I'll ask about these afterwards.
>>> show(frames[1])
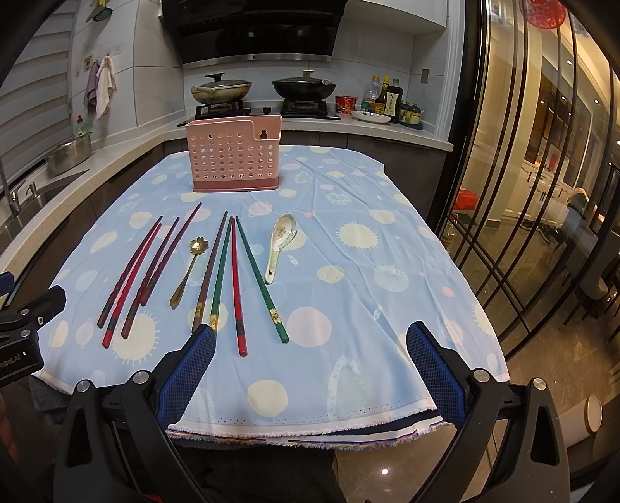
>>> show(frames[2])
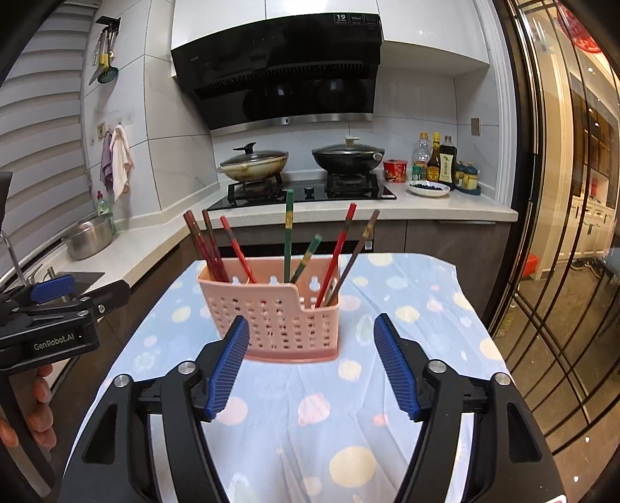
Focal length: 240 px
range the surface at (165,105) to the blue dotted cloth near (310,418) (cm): 117.3
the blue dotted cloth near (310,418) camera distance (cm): 25.6
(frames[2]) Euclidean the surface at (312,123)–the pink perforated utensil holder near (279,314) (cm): 117.8
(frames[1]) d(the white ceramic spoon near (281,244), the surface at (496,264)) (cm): 94.1
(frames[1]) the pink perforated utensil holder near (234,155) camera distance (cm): 41.0
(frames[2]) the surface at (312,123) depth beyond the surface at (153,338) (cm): 77.3
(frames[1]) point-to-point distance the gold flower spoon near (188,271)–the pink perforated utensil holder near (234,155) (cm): 25.0
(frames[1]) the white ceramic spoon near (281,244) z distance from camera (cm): 33.6
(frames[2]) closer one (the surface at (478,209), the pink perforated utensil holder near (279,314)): pink perforated utensil holder near (279,314)
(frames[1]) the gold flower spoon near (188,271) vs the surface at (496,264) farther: surface at (496,264)
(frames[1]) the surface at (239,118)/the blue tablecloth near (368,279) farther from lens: surface at (239,118)
